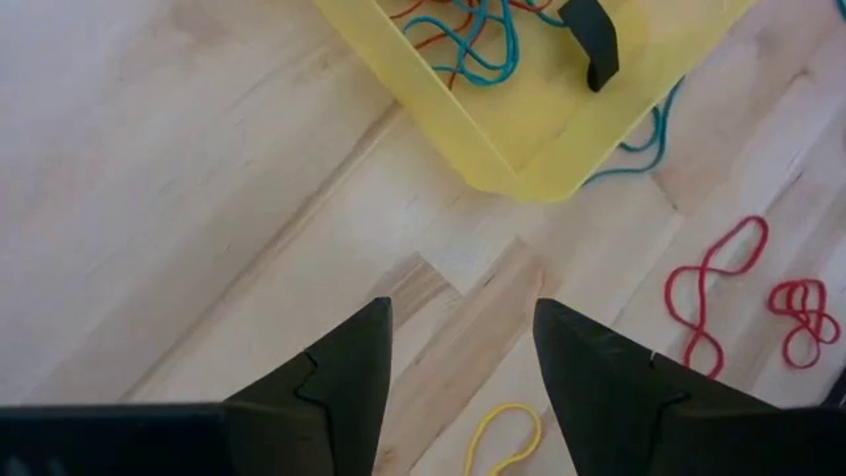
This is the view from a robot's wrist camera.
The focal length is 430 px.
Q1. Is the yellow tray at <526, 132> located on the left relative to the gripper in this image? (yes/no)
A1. No

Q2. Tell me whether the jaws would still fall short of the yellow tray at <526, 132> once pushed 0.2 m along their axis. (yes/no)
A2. No

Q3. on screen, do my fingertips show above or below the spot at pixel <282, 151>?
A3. Below

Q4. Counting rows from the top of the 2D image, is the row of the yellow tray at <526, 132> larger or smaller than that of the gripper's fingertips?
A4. Smaller

